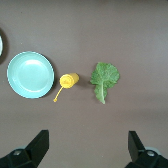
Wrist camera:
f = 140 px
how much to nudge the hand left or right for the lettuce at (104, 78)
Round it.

Best guess: 4 centimeters to the right.

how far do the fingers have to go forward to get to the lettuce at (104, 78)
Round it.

I'd say 42 centimeters.

